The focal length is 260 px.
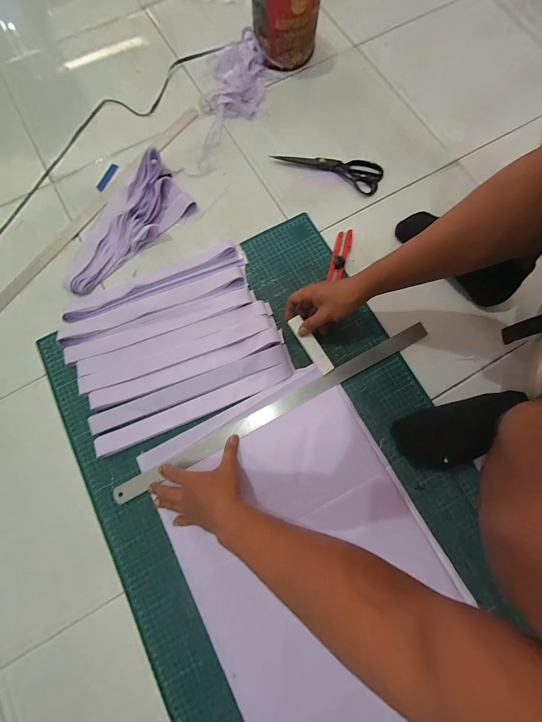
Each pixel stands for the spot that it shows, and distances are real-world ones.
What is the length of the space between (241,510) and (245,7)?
1145 mm

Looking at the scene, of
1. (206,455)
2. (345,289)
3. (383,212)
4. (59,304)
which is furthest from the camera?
(383,212)

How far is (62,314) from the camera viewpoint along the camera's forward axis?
0.50 meters

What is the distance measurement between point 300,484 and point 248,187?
613 millimetres

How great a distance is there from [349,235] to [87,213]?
54.3 cm

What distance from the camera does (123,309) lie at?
0.49 m

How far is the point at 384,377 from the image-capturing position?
1.569ft

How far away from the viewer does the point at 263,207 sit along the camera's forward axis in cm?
55.8

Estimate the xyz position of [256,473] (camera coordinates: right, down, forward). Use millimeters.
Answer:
(-24, 189, 434)

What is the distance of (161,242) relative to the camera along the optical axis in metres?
0.53

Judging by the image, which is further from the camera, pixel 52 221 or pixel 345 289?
pixel 52 221

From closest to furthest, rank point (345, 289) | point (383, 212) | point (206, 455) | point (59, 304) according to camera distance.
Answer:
point (345, 289) → point (206, 455) → point (59, 304) → point (383, 212)

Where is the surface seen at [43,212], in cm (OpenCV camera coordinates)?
(-49.4, -32.4, 56.1)

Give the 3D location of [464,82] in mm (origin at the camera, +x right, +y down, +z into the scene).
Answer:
(531, -767, 710)

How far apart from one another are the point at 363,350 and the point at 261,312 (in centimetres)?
20.5

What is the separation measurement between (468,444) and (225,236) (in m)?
0.60

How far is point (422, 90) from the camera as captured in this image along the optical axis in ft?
2.35

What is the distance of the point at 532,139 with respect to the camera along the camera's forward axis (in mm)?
554

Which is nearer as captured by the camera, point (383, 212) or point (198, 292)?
point (198, 292)

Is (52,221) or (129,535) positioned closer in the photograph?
(129,535)

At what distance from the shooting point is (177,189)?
539 mm

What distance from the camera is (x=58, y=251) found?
1.750 ft

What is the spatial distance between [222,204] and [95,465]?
0.56 meters
